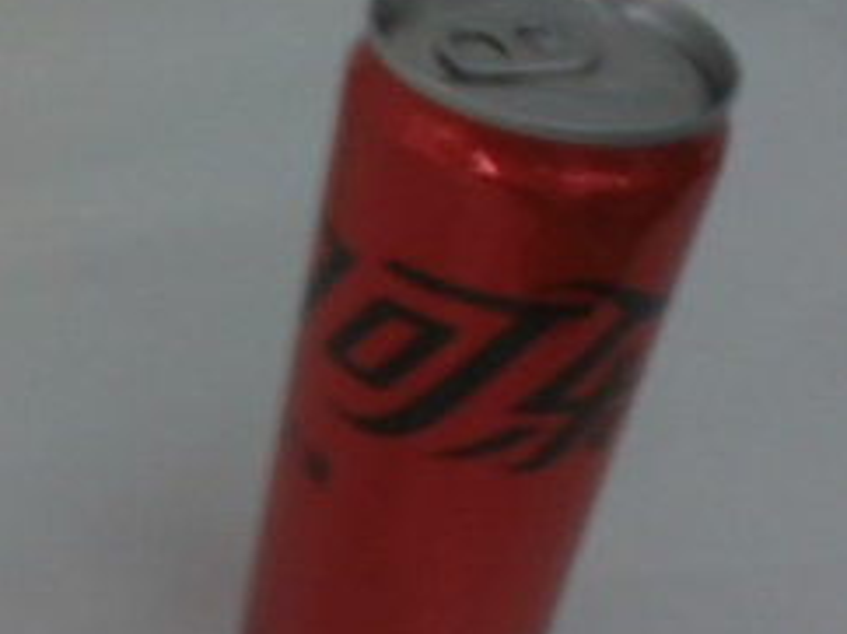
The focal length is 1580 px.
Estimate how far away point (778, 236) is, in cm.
47.7
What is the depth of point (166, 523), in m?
0.353
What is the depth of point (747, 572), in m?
0.363
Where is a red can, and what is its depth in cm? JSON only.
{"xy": [530, 141], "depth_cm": 20.8}
